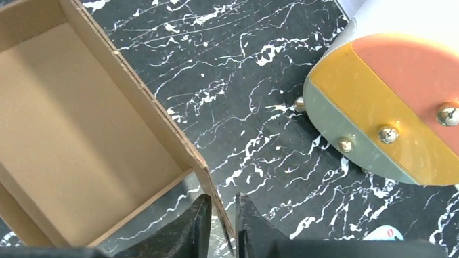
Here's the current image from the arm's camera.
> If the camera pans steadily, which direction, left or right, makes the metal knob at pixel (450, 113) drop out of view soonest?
left
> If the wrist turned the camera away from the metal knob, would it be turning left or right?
left
